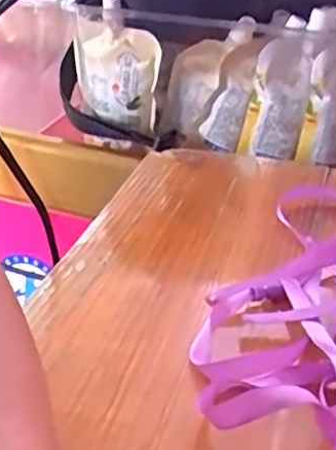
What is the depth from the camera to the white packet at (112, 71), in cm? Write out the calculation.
Edge pixels: (117, 11), (117, 125)
Real size parallel to the image plane ≈ 10.6 cm
Size in the image = 125 − 11 = 114 px
Focal length ≈ 650 px
Distance = focal length × real size / size in the image = 650 × 10.6 / 114 = 60.4 cm
